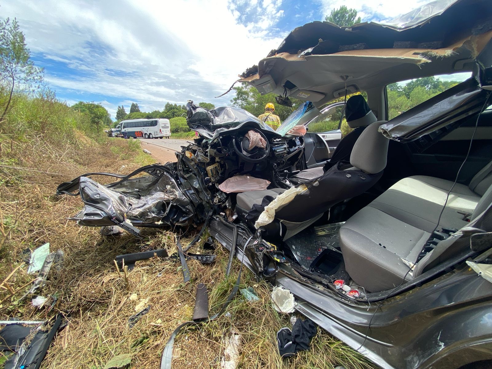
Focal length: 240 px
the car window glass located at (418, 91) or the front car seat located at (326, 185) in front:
The front car seat
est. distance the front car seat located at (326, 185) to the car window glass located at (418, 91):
0.81 metres
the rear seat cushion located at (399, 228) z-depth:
1.25 metres
